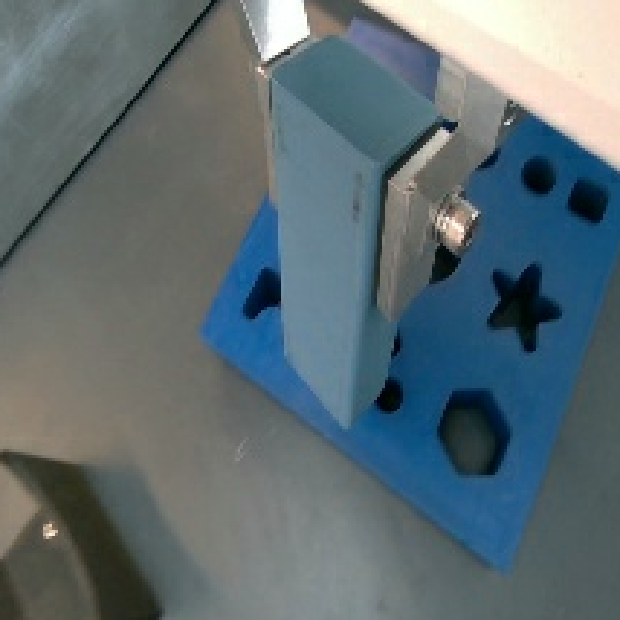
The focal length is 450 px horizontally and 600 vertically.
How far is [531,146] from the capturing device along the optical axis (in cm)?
31.0

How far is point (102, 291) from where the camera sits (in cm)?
41.1

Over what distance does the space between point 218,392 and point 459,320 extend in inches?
7.51

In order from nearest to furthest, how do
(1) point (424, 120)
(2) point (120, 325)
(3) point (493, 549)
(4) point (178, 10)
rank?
(1) point (424, 120)
(3) point (493, 549)
(2) point (120, 325)
(4) point (178, 10)

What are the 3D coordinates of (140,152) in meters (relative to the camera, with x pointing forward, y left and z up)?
(0.443, 0.164, 0.115)

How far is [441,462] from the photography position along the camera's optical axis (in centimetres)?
27.0

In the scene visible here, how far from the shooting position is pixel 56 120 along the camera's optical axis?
43.7cm

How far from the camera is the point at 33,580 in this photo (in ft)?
1.143

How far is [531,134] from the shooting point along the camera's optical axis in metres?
0.312

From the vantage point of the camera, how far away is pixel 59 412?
0.389 metres

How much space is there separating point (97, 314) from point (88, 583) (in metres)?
0.183

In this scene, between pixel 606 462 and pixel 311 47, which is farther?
pixel 606 462

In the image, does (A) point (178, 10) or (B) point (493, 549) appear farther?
(A) point (178, 10)

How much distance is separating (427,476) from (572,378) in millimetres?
99

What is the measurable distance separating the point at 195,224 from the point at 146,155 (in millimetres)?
84

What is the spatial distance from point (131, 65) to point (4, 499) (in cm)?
31.9

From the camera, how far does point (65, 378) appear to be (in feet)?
1.300

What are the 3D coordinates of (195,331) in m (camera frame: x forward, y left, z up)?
(0.383, 0.096, -0.014)

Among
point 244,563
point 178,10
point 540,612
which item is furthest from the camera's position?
point 178,10

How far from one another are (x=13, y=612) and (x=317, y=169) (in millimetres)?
371

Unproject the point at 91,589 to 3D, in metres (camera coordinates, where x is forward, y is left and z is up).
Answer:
(0.282, 0.136, -0.131)

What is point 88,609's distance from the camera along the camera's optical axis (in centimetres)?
27.5

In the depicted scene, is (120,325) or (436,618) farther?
(120,325)
